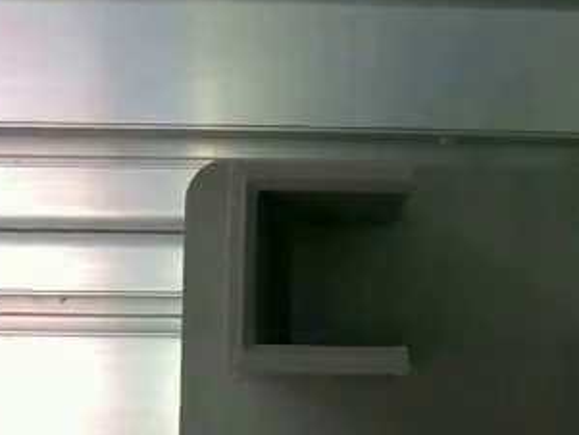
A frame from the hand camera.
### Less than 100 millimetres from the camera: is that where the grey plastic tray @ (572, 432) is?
Nope.

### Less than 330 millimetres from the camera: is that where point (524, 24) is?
Yep.

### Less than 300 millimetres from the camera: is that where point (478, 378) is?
Yep.

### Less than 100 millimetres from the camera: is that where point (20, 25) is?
Nope.

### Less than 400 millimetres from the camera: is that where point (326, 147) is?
Yep.

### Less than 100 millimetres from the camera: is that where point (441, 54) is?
Nope.

